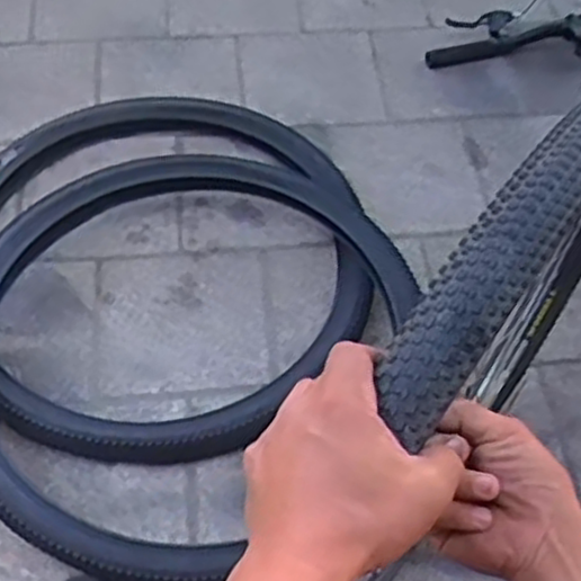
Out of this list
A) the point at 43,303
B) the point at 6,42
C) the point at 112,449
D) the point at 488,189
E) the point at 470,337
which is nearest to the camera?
the point at 470,337

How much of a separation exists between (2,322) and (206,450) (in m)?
0.359

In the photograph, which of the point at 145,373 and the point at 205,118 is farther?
the point at 205,118

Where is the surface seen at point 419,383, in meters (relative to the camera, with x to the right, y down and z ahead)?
(0.072, 0.052, 0.462)

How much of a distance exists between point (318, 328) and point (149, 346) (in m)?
0.241

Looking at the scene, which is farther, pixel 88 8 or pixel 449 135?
pixel 88 8

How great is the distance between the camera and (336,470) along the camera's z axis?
0.429 metres

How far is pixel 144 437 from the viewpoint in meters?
1.059

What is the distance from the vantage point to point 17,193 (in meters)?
1.322

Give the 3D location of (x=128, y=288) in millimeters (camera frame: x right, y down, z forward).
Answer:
(-238, -2, 1242)

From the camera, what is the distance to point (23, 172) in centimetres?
132.5

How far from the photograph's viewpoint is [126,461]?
1.079 metres

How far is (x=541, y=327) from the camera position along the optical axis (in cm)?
100.3

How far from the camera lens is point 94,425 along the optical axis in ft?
3.488

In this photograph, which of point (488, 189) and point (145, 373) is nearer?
point (145, 373)

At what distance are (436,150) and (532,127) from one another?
174mm

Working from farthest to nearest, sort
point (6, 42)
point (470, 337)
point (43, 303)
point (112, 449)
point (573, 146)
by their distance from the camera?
point (6, 42)
point (43, 303)
point (112, 449)
point (573, 146)
point (470, 337)

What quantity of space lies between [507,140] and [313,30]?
1.336 feet

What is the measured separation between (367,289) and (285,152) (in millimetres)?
297

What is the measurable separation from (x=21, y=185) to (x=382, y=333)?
610mm

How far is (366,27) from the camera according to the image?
1.518 meters

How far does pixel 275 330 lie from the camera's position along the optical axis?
3.931ft

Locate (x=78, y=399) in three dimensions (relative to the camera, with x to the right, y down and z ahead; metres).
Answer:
(-0.285, 0.147, 1.129)
